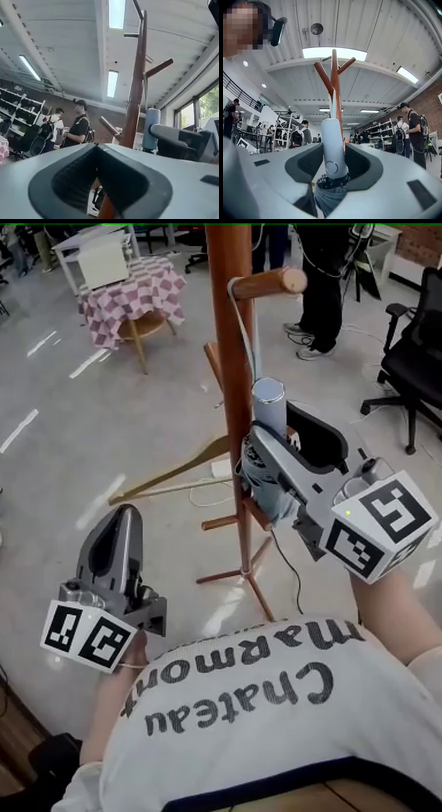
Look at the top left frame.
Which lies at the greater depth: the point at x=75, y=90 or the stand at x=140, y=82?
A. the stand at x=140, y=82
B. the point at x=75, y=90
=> B
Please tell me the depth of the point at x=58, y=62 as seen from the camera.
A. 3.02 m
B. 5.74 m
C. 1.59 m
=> A
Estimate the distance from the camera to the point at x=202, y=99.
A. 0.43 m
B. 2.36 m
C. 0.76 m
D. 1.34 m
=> B
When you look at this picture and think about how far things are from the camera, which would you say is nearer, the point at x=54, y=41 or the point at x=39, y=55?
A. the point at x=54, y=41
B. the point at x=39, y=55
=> A
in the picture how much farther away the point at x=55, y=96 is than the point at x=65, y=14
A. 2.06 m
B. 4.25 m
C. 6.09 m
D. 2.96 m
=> D
